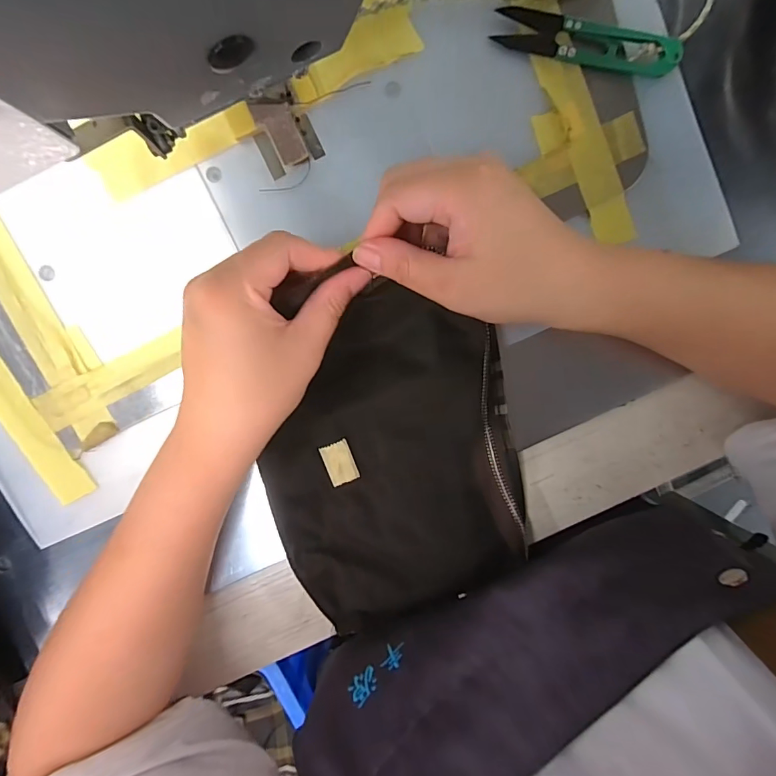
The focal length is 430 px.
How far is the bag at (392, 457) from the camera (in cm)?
25.9
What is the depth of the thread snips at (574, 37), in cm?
24.9
